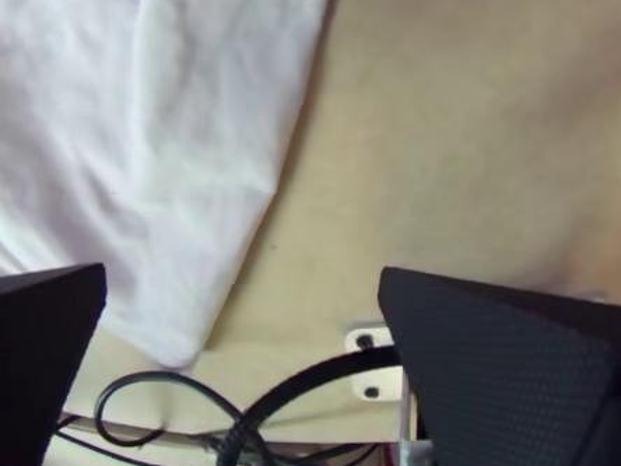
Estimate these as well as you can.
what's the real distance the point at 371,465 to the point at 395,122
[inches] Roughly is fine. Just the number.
8
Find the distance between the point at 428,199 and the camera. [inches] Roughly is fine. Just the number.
6
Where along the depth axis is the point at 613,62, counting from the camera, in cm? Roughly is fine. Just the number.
11
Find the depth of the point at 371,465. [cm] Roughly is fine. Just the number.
27
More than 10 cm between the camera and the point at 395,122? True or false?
True
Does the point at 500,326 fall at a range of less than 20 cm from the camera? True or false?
True
